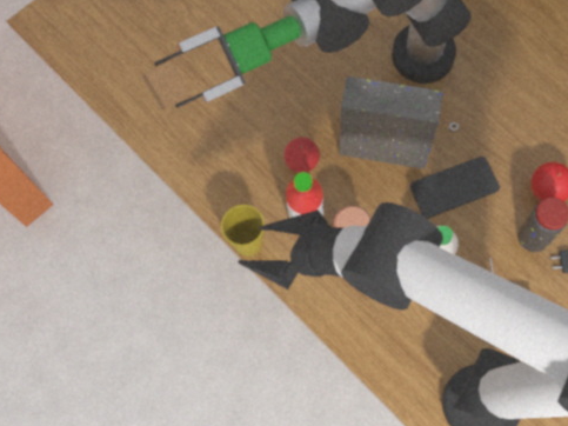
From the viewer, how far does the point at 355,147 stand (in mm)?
1490

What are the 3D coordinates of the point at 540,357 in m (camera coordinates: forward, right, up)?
(0.848, 0.276, -0.155)

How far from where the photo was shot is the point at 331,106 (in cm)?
157.4

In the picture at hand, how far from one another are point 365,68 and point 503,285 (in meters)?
0.793

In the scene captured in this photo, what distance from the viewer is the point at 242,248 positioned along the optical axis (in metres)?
1.411

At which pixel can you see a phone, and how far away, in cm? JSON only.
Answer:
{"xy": [454, 187], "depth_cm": 149.6}

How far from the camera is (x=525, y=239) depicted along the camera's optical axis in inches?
56.00

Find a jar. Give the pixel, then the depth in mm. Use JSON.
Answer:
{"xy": [543, 224], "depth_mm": 1321}

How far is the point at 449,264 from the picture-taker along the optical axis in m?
0.949

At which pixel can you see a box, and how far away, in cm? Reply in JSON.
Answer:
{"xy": [166, 85], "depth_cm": 123.1}

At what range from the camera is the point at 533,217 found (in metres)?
1.345

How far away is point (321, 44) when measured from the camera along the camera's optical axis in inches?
51.66

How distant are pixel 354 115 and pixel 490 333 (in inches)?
22.46

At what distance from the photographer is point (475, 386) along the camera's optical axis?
47.31 inches

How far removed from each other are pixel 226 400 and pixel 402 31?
1023 millimetres

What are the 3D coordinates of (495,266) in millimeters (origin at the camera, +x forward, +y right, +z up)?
(1451, 390, -99)
